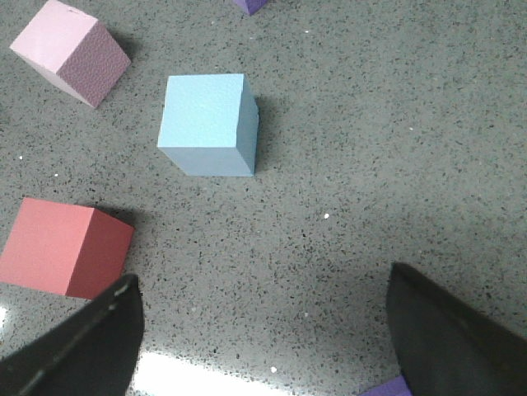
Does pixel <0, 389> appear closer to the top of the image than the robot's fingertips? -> Nope
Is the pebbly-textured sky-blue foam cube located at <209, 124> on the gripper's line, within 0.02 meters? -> Nope
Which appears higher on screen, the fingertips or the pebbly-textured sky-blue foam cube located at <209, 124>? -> The pebbly-textured sky-blue foam cube located at <209, 124>
